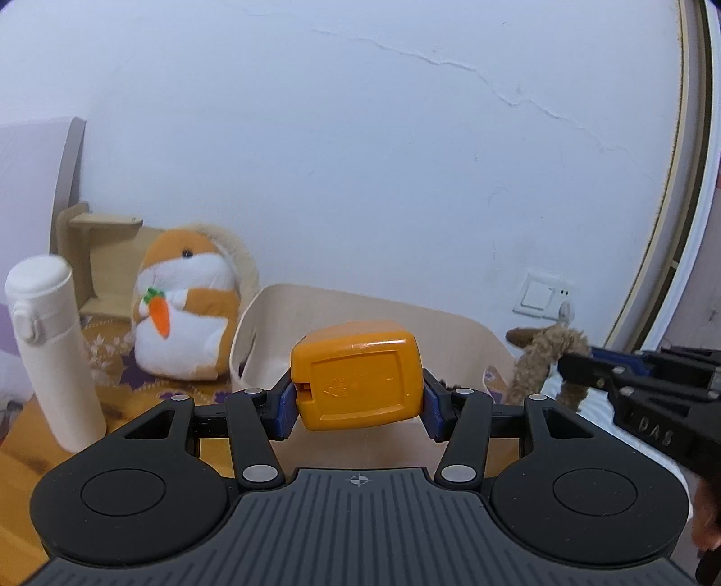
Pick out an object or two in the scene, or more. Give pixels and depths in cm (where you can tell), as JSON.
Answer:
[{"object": "orange plastic bottle", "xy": [358, 376], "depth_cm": 12.2}, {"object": "carrot", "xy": [159, 313], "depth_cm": 30.2}, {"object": "white flask", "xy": [54, 346]}, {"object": "wooden stand", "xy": [97, 266], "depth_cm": 39.7}, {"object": "beige tub", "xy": [468, 326], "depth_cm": 43.7}]

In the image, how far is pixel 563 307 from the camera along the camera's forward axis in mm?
624

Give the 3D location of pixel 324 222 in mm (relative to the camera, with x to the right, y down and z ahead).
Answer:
(-53, -106, 478)

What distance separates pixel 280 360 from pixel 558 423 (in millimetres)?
388

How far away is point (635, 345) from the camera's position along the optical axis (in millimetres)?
700

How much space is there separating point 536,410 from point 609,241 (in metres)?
0.727

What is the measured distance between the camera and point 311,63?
37.3 centimetres

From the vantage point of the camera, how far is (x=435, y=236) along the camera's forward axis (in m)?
0.518

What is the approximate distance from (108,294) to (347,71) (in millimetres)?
486

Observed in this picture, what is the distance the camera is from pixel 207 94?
365 millimetres

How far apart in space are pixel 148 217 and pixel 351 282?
0.335 m

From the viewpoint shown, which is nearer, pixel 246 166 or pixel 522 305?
pixel 246 166

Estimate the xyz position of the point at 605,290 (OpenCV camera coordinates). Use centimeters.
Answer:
(58.8, -1.0, 64.9)

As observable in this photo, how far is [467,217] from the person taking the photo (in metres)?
0.512

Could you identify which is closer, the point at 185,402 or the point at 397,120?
the point at 185,402

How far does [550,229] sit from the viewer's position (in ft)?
1.800

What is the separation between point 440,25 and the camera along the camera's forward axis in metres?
0.367

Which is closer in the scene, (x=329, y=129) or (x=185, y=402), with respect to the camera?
(x=185, y=402)
